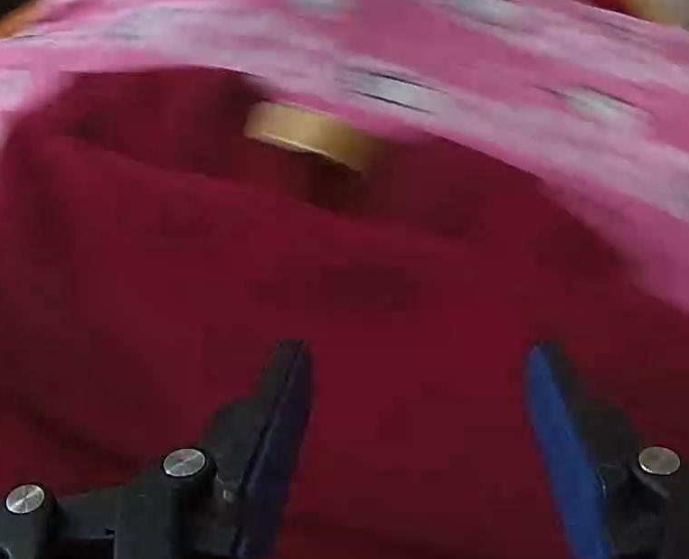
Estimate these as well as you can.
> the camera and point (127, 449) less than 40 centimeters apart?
yes
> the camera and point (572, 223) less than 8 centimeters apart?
no
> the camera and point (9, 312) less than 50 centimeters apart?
yes
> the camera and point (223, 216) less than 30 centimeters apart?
yes
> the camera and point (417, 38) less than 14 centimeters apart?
no
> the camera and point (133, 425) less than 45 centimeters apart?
yes
